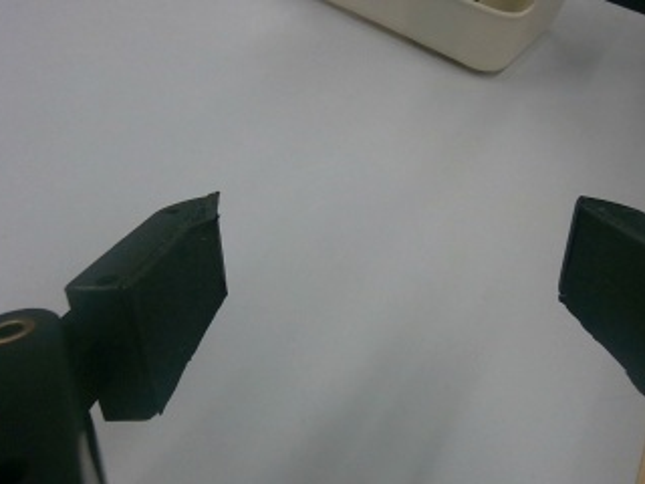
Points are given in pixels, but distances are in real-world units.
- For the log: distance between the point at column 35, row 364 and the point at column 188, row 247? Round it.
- 3 centimeters
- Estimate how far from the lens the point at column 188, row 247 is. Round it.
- 9 centimeters
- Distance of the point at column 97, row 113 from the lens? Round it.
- 28 centimeters
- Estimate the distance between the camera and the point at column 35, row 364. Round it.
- 6 centimeters
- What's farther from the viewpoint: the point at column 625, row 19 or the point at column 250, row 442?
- The point at column 625, row 19
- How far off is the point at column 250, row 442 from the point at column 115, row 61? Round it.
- 27 centimeters
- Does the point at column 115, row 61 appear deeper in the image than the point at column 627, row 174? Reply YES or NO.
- YES
